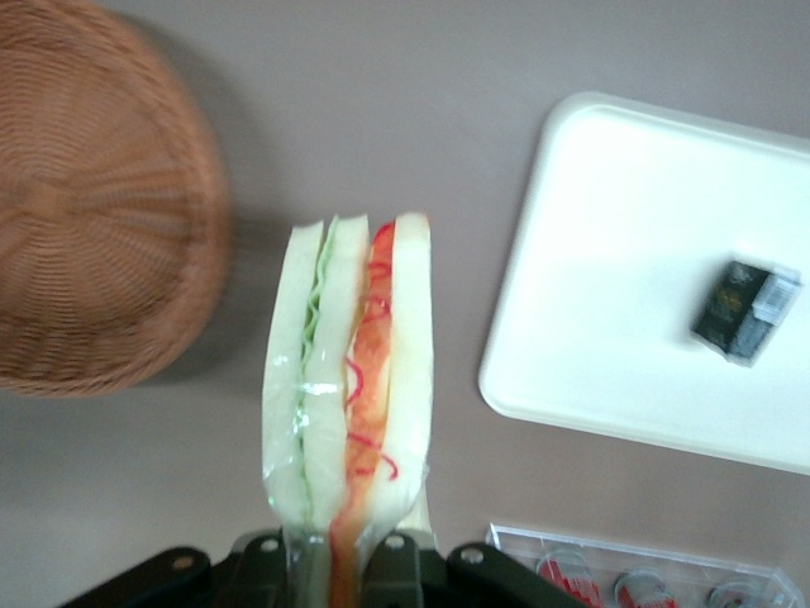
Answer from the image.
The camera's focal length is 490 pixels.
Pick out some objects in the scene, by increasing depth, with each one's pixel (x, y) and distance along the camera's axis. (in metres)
- small black box: [747, 302]; 0.370 m
- brown wicker basket: [115, 222]; 0.382 m
- white tray: [633, 210]; 0.389 m
- clear plastic container: [694, 582]; 0.501 m

